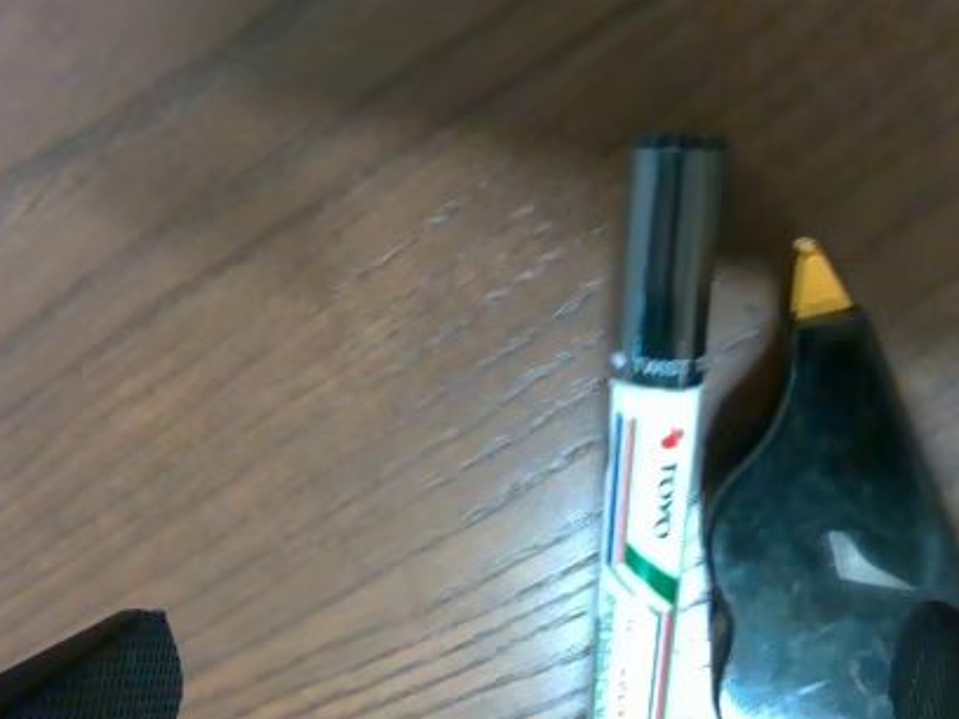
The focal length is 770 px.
### Find how much the dark grey cap at 678,163 is above or below the end effector axis, per the wrist camera.
In the tool frame, the up-or-down offset from the tool line to the dark grey cap at 678,163 is 2.1 inches up.

### How far should I advance the hand so its fingertips are level with the dark grey cap at 678,163?
Looking down the gripper's axis, the fingertips are behind the dark grey cap at 678,163 by 1.6 inches.

### do i go right to grab the dark grey cap at 678,163? True or false?
true

